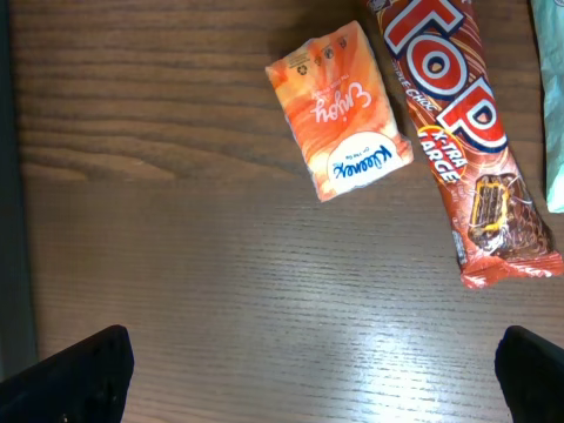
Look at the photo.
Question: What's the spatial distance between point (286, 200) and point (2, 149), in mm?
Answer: 172 mm

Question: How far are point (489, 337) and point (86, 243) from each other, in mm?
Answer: 261 mm

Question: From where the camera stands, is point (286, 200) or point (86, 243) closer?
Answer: point (286, 200)

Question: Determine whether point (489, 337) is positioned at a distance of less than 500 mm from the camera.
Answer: yep

